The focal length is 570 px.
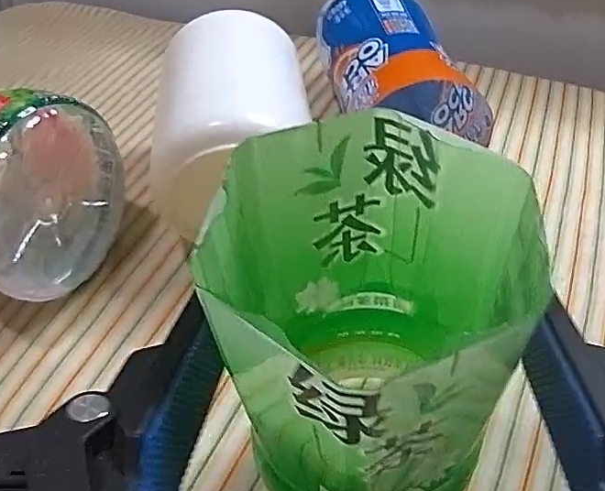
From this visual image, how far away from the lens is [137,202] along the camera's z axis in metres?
0.270

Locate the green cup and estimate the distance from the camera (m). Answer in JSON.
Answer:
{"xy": [377, 338], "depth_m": 0.146}

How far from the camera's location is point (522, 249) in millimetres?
95

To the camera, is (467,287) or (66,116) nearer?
(467,287)

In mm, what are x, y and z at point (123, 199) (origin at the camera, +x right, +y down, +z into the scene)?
(-79, -18, 241)

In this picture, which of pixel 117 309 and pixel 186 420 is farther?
pixel 117 309

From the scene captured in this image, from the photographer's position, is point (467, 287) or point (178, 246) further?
point (178, 246)

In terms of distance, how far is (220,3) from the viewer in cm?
42.8

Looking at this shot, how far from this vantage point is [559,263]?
0.738 ft

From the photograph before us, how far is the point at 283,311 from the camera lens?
0.442 feet

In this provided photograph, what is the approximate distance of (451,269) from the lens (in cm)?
12.3

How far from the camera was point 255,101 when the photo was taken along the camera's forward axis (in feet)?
0.671

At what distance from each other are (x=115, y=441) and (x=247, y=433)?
0.113 m

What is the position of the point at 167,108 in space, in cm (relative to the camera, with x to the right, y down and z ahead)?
(-5.5, -5.3, 21.8)

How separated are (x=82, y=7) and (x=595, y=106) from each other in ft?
1.387

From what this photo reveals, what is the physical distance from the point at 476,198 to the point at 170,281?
158 mm

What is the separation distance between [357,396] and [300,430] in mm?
24

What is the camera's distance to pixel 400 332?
0.143 metres
